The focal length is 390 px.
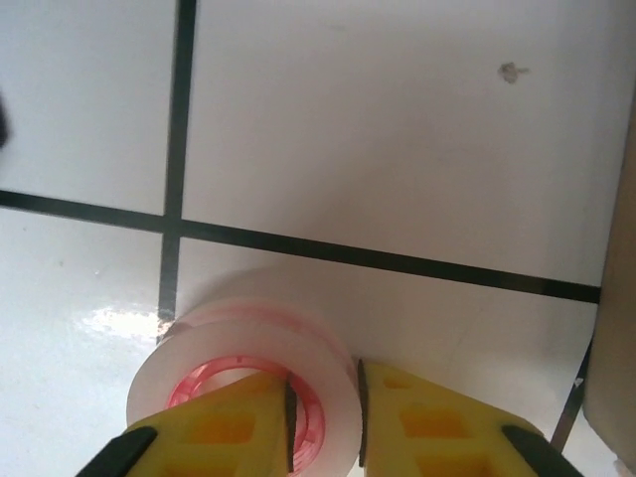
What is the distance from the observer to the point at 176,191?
8.3cm

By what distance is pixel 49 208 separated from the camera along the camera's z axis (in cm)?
8.4

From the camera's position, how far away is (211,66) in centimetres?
7.6

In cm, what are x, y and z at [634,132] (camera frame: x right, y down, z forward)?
(6.2, -2.2, 7.6)

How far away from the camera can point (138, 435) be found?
62mm

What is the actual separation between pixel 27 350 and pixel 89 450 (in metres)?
0.031

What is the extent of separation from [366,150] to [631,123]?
52 mm

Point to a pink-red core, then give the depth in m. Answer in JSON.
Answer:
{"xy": [312, 421], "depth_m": 0.083}

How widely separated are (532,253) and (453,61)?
44 mm

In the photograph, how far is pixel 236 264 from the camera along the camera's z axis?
0.087m

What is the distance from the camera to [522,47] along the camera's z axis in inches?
2.91

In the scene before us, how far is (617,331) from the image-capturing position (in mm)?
82

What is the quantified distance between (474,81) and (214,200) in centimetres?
5.7

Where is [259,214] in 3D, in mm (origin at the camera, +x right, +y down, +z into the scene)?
(-12, -6, 84)

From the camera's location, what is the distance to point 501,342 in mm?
91
